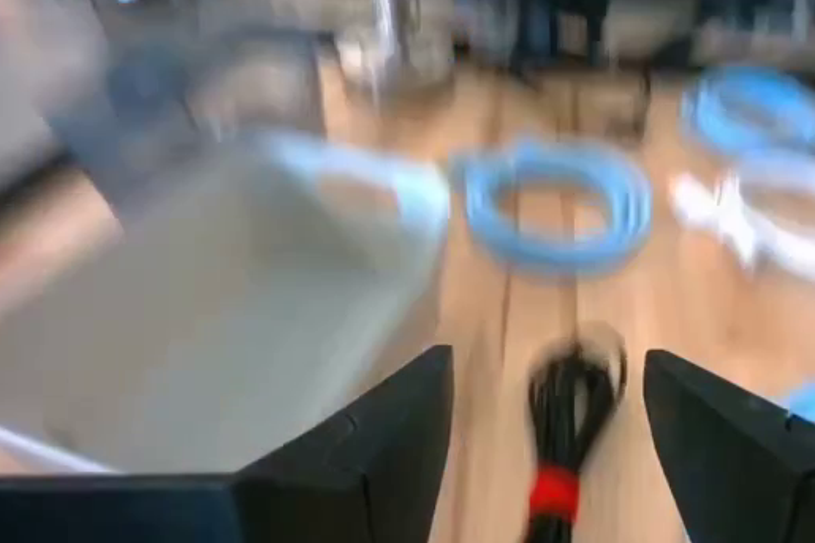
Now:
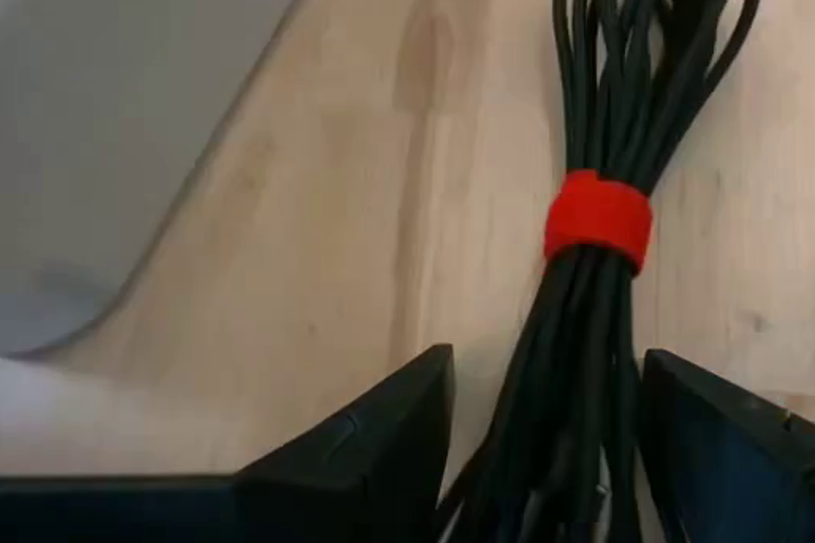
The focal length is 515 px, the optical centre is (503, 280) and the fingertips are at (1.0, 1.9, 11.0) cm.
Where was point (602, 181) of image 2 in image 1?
[553, 466]
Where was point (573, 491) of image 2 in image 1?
out of view
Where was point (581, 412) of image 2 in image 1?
out of view
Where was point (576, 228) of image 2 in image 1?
[545, 494]
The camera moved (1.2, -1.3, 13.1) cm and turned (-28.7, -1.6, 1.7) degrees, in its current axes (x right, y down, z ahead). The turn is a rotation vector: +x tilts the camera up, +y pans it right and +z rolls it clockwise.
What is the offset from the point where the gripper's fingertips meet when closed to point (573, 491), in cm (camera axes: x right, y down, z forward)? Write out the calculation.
In image 1: out of view, so can't triangulate
Depth ~ 9.2 cm
Right of the camera = (x - centre x) * depth / focal length = (573 - 503) * 9.2 / 515 = 1.3 cm
Down from the camera = (y - centre y) * depth / focal length = (491 - 280) * 9.2 / 515 = 3.8 cm
From the fingertips = (right, down, depth) - fingertips = (1.3, 3.8, 9.2) - (1.0, 1.9, 11.0) = (0.3, 1.9, -1.8) cm
Between the fingers? maybe
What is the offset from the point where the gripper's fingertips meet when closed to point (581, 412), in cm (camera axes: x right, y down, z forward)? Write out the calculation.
In image 1: out of view, so can't triangulate
Depth ~ 9.4 cm
Right of the camera = (x - centre x) * depth / focal length = (581 - 503) * 9.4 / 515 = 1.4 cm
Down from the camera = (y - centre y) * depth / focal length = (412 - 280) * 9.4 / 515 = 2.4 cm
From the fingertips = (right, down, depth) - fingertips = (1.4, 2.4, 9.4) - (1.0, 1.9, 11.0) = (0.4, 0.5, -1.6) cm
Between the fingers? yes
